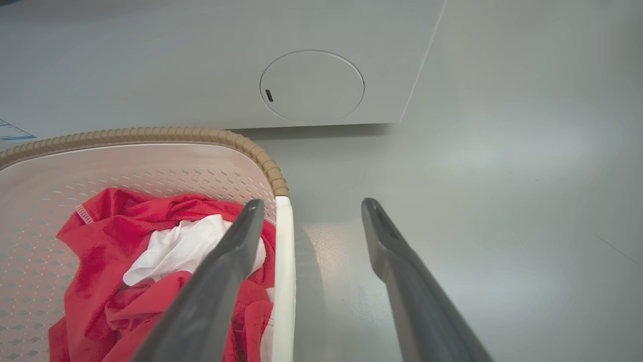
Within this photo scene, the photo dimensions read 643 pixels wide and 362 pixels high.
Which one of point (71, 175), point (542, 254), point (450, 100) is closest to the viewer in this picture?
point (71, 175)

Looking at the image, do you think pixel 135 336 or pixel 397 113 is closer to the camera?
pixel 135 336

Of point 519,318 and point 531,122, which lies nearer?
point 519,318

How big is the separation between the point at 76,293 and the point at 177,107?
0.650 ft

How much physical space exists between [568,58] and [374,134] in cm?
36.9

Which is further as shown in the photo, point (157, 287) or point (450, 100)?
point (450, 100)

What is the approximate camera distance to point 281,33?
18.1cm

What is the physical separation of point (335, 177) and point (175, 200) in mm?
196

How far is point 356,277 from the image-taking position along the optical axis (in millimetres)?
296

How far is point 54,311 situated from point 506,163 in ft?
1.79

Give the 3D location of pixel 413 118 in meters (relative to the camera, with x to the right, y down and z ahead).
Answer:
(0.137, -0.123, 0.371)

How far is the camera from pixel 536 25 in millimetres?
428

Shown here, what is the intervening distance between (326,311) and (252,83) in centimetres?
25.1

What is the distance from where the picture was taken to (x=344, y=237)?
0.31 meters

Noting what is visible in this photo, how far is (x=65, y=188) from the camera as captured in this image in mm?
231

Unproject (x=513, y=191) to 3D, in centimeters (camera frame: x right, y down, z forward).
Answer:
(25.0, -1.2, 32.0)

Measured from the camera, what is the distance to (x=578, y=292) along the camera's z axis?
0.27 metres

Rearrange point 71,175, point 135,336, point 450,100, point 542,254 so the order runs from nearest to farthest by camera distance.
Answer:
point 135,336, point 71,175, point 542,254, point 450,100

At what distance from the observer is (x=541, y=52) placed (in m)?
0.41

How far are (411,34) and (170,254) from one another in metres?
0.26

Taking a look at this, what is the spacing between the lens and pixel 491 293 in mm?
278

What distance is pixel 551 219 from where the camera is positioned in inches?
11.94

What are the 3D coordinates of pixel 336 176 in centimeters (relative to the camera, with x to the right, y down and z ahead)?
(2.0, -3.3, 34.6)
